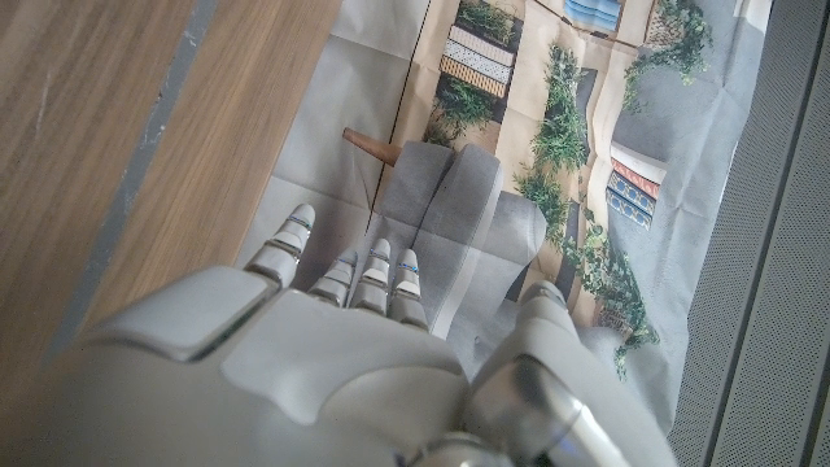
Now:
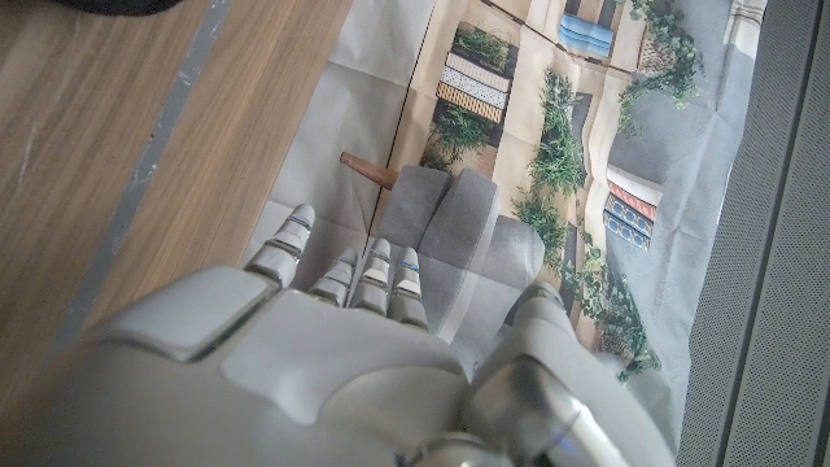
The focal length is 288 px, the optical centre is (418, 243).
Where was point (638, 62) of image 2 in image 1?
[645, 36]
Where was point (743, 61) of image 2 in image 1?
[753, 35]
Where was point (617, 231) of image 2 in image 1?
[620, 208]
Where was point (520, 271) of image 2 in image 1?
[522, 247]
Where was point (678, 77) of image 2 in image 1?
[686, 51]
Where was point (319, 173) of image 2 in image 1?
[322, 148]
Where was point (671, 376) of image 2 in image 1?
[668, 351]
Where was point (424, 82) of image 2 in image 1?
[427, 56]
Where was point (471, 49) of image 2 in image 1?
[475, 22]
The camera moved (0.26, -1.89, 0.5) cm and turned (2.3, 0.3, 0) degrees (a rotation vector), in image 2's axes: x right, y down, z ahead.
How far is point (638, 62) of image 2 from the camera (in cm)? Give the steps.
Same point in image 1: (645, 36)
Lens distortion: small, but non-square pixels can throw off triangulation
Estimated depth ≈ 62.8 cm
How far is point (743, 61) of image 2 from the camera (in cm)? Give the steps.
Same point in image 1: (753, 35)
Lens distortion: small, but non-square pixels can throw off triangulation
Estimated depth ≈ 63.9 cm
